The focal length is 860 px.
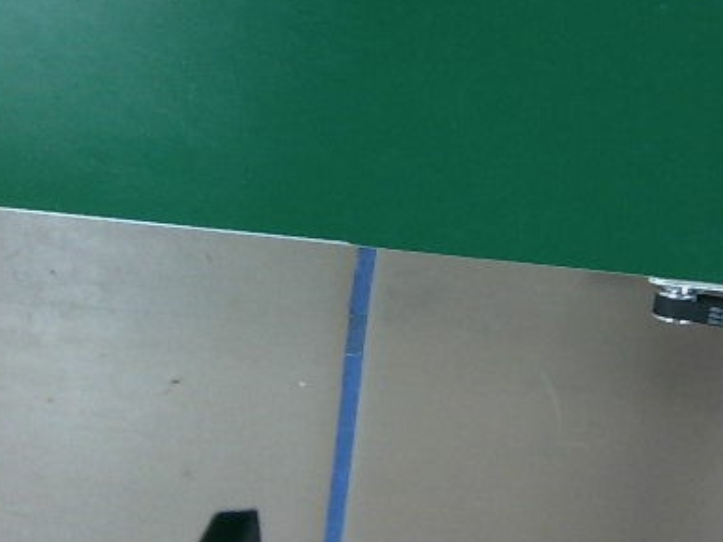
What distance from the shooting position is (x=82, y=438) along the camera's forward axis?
48.9cm

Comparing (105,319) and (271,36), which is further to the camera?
(105,319)

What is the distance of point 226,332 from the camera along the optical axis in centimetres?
46.8

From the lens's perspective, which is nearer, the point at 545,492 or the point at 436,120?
the point at 436,120

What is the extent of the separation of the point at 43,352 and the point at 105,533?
0.106 m

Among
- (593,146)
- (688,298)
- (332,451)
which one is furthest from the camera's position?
(332,451)

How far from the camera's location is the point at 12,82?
0.374m

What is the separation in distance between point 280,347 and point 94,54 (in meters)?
0.178

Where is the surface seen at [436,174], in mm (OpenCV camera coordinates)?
(32, -42, 367)

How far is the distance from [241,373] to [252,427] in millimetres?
31

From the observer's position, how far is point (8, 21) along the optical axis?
1.210 feet

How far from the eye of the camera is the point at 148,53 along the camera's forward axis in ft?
1.203

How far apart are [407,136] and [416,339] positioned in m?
0.135

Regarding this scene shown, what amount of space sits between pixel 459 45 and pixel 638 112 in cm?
8.2

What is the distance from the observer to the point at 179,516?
19.50 inches

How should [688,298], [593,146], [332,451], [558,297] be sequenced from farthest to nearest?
1. [332,451]
2. [558,297]
3. [688,298]
4. [593,146]

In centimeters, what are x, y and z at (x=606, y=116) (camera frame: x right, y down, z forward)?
(10.5, -6.6, 35.7)

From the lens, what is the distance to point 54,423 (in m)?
0.488

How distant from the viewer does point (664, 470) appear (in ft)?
1.536

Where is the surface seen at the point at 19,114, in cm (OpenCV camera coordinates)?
(-14.3, -6.6, 37.7)

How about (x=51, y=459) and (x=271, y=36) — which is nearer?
(x=271, y=36)

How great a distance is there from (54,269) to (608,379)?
0.296m

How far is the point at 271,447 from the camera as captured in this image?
1.581 ft
